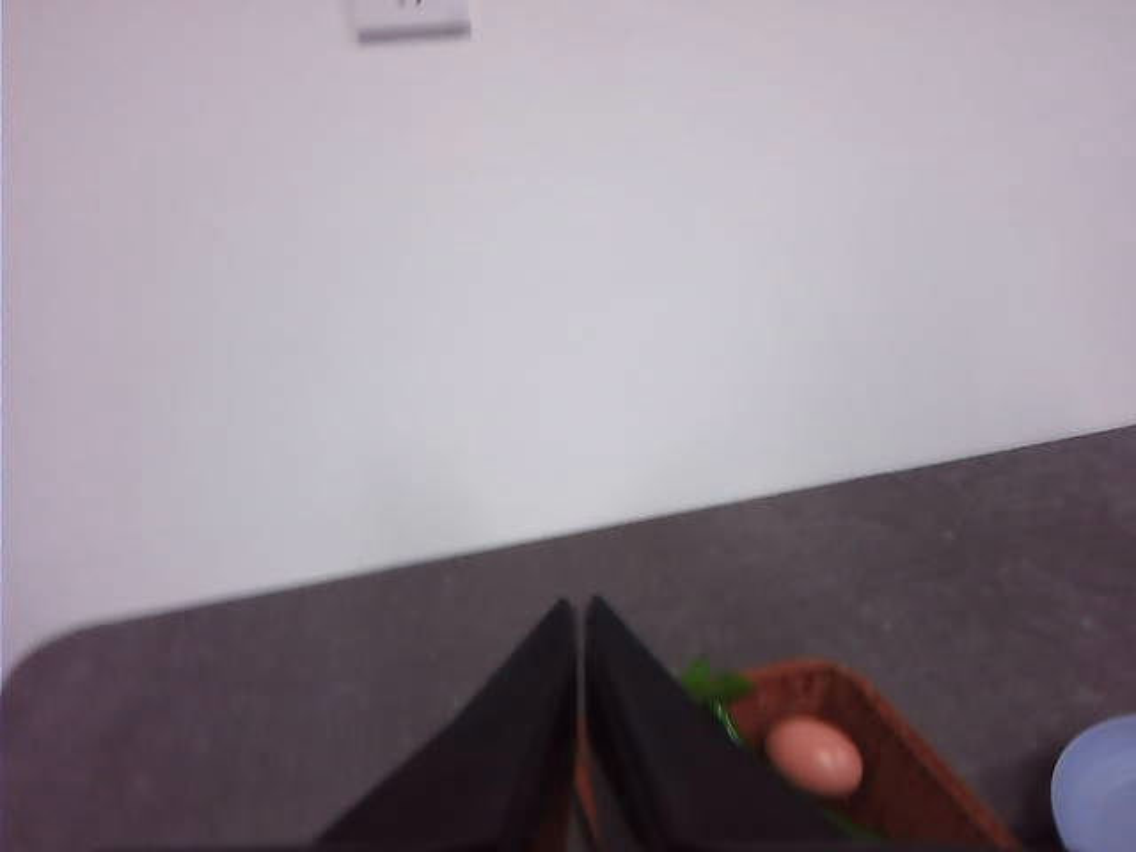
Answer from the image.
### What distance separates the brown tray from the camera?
About 464 millimeters.

